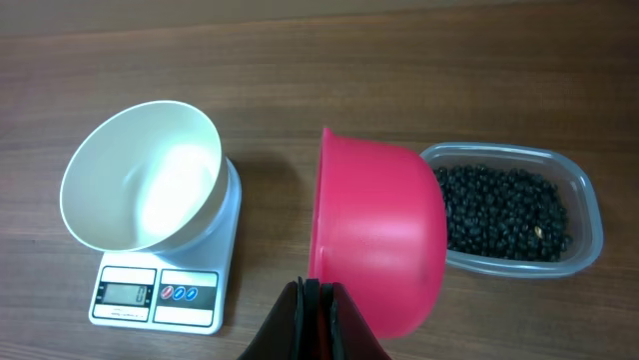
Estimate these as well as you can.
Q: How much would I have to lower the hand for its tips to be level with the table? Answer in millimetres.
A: about 263 millimetres
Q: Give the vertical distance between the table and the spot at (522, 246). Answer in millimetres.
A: about 52 millimetres
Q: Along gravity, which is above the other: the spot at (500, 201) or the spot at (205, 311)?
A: the spot at (500, 201)
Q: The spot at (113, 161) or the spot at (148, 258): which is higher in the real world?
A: the spot at (113, 161)
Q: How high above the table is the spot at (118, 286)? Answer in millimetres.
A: about 20 millimetres
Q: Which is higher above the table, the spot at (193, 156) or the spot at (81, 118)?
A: the spot at (193, 156)
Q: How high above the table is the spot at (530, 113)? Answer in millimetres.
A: about 0 millimetres
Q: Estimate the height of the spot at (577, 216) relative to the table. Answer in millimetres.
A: about 62 millimetres
